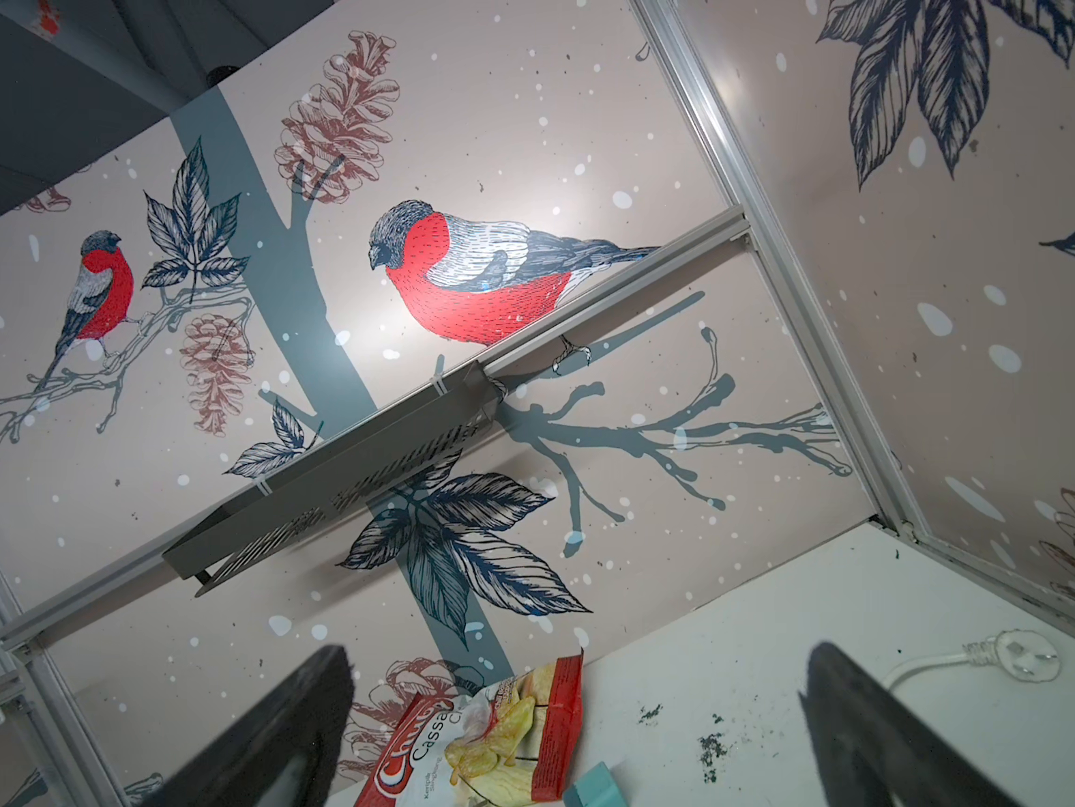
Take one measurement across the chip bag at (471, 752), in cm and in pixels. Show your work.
True span ≈ 25.8 cm
Edge pixels: (368, 779), (580, 724)
Span in the image = sqrt((580 - 368)^2 + (779 - 724)^2) = 219 px
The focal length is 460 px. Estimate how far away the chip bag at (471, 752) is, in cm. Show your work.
Distance from the camera = focal length * true span / span in the image = 460 * 25.8 / 219 = 54.2 cm
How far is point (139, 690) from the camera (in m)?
0.700
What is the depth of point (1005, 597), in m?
0.400
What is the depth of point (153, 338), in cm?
68.8
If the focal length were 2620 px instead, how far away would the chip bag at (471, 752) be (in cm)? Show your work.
Distance from the camera = focal length * true span / span in the image = 2620 * 25.8 / 219 = 308.7 cm
